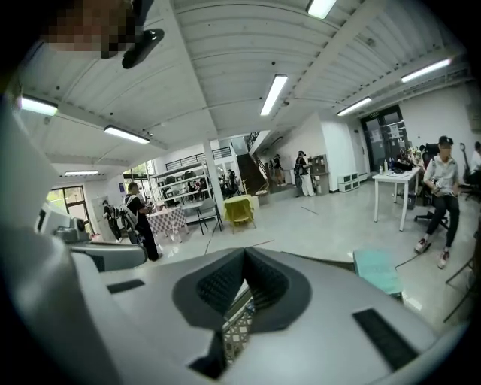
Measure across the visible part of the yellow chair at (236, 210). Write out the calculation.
Real span ≈ 55.7 cm
Opposite edges: (225, 212), (252, 208)
Apparent span = √((252 - 225)² + (212 - 208)²) = 27 px
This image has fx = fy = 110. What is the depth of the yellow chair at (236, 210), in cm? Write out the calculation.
Distance from the camera = focal length × real span / apparent span = 110 × 55.7 / 27 = 226.9 cm
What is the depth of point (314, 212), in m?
2.38
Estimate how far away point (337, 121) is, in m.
2.93
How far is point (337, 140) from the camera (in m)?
3.01
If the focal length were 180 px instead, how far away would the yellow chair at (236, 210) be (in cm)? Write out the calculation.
Distance from the camera = focal length × real span / apparent span = 180 × 55.7 / 27 = 371.3 cm
